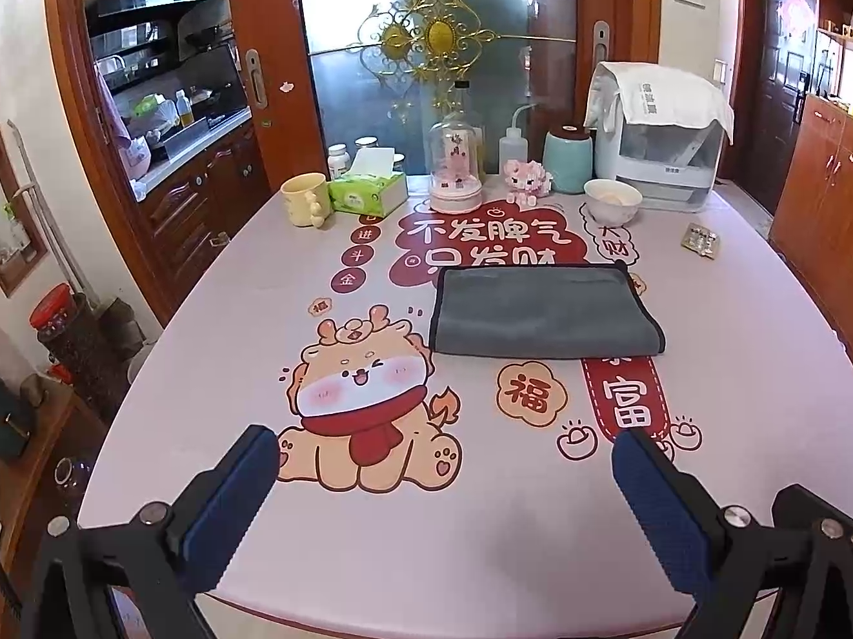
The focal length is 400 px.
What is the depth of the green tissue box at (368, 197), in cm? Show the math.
Physical size ~ 7.8 cm
Opposite edges: (367, 175), (369, 215)
Size in pixels = sqrt((369 - 367)**2 + (215 - 175)**2) = 40 px
Distance = focal length * physical size / size in pixels = 400 * 7.8 / 40 = 78.0 cm
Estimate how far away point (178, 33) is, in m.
1.527
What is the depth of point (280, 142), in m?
0.889
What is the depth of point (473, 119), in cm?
77.4
